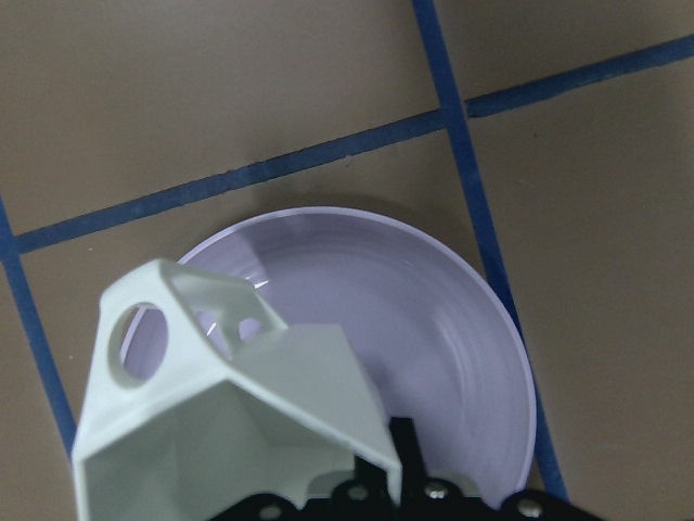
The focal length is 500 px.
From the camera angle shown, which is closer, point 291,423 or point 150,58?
point 291,423

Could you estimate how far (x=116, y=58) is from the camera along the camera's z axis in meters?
0.245

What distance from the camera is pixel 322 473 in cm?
18.1

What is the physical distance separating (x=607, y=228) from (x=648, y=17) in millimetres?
101

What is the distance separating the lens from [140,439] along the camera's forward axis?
0.474ft

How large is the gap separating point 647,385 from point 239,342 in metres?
0.205

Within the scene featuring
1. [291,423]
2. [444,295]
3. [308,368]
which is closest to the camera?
[308,368]

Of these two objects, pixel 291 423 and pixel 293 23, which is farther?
pixel 293 23

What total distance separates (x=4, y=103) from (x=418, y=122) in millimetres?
205

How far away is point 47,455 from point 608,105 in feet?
1.110

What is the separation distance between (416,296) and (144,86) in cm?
16.9

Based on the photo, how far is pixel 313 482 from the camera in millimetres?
178

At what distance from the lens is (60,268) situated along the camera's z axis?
0.840 ft

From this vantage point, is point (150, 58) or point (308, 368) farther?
point (150, 58)

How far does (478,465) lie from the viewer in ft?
0.816

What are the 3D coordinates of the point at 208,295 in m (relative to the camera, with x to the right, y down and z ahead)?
(-0.052, 0.013, 0.181)

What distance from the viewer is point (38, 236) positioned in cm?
25.5

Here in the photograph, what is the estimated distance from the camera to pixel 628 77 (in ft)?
0.787

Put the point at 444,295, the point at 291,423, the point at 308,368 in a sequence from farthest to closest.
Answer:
the point at 444,295 → the point at 291,423 → the point at 308,368

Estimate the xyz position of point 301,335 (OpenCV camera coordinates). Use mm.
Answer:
(-18, 27, 181)

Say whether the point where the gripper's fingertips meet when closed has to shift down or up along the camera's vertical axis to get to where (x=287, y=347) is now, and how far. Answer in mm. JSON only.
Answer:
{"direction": "up", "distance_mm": 30}

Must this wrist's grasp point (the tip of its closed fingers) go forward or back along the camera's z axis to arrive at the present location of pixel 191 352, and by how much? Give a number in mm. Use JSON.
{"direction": "back", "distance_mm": 23}

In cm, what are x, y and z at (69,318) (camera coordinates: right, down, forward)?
(-14.5, 3.0, 25.8)

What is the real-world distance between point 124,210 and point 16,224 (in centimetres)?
5.6

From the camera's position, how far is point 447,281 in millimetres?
236

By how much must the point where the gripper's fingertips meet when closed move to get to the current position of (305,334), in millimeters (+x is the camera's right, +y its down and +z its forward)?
(-29, -31, 23)

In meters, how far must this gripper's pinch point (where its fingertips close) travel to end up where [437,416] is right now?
0.099
